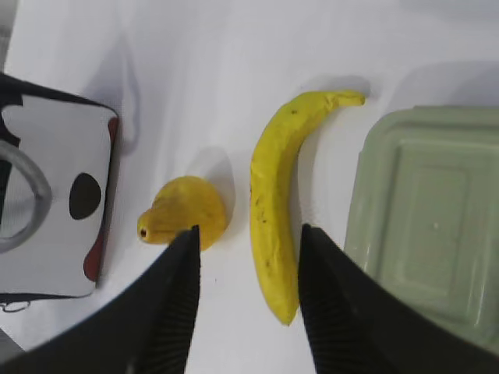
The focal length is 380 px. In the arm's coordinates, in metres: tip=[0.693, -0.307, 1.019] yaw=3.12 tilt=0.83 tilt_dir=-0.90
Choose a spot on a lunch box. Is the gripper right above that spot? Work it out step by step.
Lunch box: pixel (425, 254)
Where the gripper would land: (375, 246)
Gap right in the picture ≈ 0.028 m
Gap up in the picture ≈ -0.004 m
Picture right, in the arm's axes = (cos(yaw), sin(yaw)) = (cos(3.12), sin(3.12)) = (-1.000, 0.022)
Picture up, in the arm's axes = (-sin(yaw), cos(yaw)) = (-0.022, -1.000)
Move = gap right × picture right + gap up × picture up = 0.028 × (-1.000, 0.022) + (-0.004) × (-0.022, -1.000) = (-0.028, 0.005) m
Target = tip + move = (0.693, -0.307) + (-0.028, 0.005) = (0.665, -0.302) m
Distance to move = √((-0.028)² + 0.005²) = 0.028 m
Lined up (within 0.02 m)? 0.028 ≥ 0.02, so no
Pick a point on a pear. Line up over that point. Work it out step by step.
Pear: pixel (184, 213)
Where the gripper would land: (375, 246)
Gap right in the picture ≈ -0.170 m
Gap up in the picture ≈ 0.029 m
Picture right, in the arm's axes = (cos(yaw), sin(yaw)) = (cos(3.12), sin(3.12)) = (-1.000, 0.022)
Picture up, in the arm's axes = (-sin(yaw), cos(yaw)) = (-0.022, -1.000)
Move = gap right × picture right + gap up × picture up = -0.170 × (-1.000, 0.022) + 0.029 × (-0.022, -1.000) = (0.169, -0.033) m
Target = tip + move = (0.693, -0.307) + (0.169, -0.033) = (0.862, -0.340) m
Distance to move = √(0.169² + (-0.033)²) = 0.172 m
Lined up before the move (within 0.02 m)? 0.172 ≥ 0.02, so no
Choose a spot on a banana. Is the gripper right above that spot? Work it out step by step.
Banana: pixel (279, 206)
Where the gripper would land: (375, 246)
Gap right in the picture ≈ -0.087 m
Gap up in the picture ≈ 0.032 m
Picture right, in the arm's axes = (cos(yaw), sin(yaw)) = (cos(3.12), sin(3.12)) = (-1.000, 0.022)
Picture up, in the arm's axes = (-sin(yaw), cos(yaw)) = (-0.022, -1.000)
Move = gap right × picture right + gap up × picture up = -0.087 × (-1.000, 0.022) + 0.032 × (-0.022, -1.000) = (0.086, -0.034) m
Target = tip + move = (0.693, -0.307) + (0.086, -0.034) = (0.779, -0.341) m
Distance to move = √(0.086² + (-0.034)²) = 0.092 m
Lined up (within 0.02 m)? 0.092 ≥ 0.02, so no
